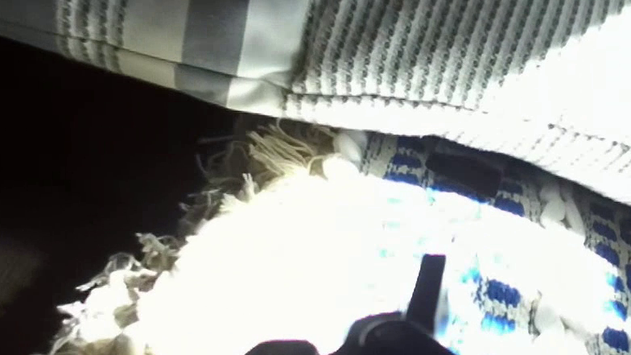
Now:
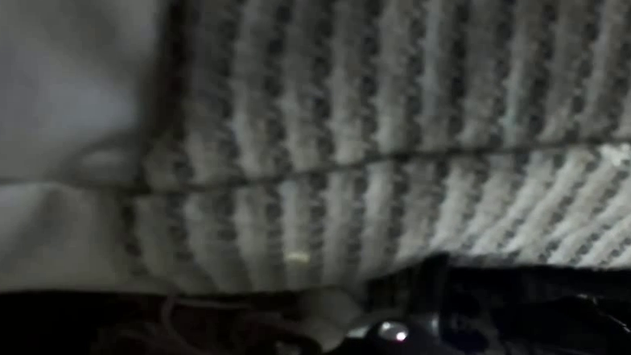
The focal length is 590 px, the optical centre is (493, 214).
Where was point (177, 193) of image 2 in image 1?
[301, 92]
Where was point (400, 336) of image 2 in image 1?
on the gripper
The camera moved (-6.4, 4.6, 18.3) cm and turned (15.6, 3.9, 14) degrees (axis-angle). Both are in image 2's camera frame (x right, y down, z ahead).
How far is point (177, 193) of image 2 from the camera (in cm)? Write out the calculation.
In image 1: (301, 92)
Lens distortion: small
Without the rotation = (301, 92) rotated by (-15.6, -3.9, -14) degrees = (253, 308)
Parallax in y = 308 - 193 = 115 px
Pixels from centre = 308 - 214 = 94 px
Depth = (focal length * move down - pixels from centre * move ahead) / parallax = (590 * 4.6 - 94 * 18.3) / 115 = (2714 - 1720.2) / 115 = 993.8 / 115 = 8.6 cm
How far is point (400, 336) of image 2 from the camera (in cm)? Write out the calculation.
In image 1: it moves with the camera, so can't triangulate
Depth ~ 11.4 cm
